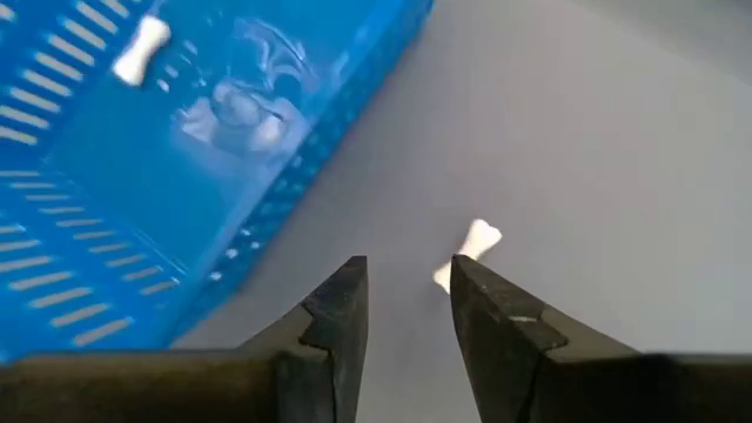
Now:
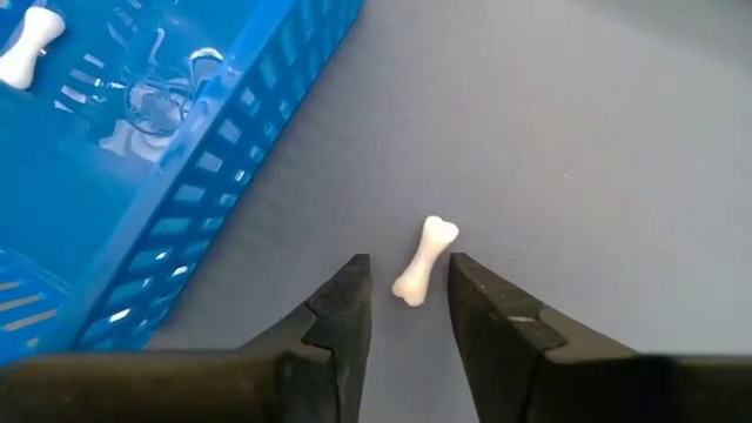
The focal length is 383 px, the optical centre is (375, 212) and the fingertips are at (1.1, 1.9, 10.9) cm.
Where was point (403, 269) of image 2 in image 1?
[444, 262]
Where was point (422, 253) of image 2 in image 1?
[466, 249]
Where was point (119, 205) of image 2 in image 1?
[213, 192]
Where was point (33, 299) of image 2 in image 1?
[154, 270]
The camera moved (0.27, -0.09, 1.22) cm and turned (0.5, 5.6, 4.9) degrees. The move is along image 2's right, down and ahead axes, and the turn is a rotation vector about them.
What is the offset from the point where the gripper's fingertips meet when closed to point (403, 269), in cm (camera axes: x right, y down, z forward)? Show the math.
Same point in image 1: (444, 262)
Lens distortion: small, but the point shifts too little to triangulate reliably
Estimated depth ≈ 10.0 cm
Right of the camera = (x − centre x) × depth / focal length = (403 − 375) × 10.0 / 383 = 0.7 cm
Down from the camera = (y − centre y) × depth / focal length = (269 − 212) × 10.0 / 383 = 1.5 cm
From the fingertips = (right, down, depth) − fingertips = (0.7, 1.5, 10.0) − (1.1, 1.9, 10.9) = (-0.4, -0.4, -0.9) cm
Between the fingers? yes
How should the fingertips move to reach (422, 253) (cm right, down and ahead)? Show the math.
Same point in image 1: (466, 249)
Lens distortion: small
Without the rotation = (466, 249) rotated by (-0.5, -5.6, -4.9) degrees = (430, 245)
Disparity in x = 430 − 422 = 8 px, too small to triangulate
Estimated depth ≈ 9.9 cm
Right of the camera = (x − centre x) × depth / focal length = (422 − 375) × 9.9 / 383 = 1.2 cm
Down from the camera = (y − centre y) × depth / focal length = (253 − 212) × 9.9 / 383 = 1.1 cm
From the fingertips = (right, down, depth) − fingertips = (1.2, 1.1, 9.9) − (1.1, 1.9, 10.9) = (0.1, -0.8, -1.0) cm
Between the fingers? maybe
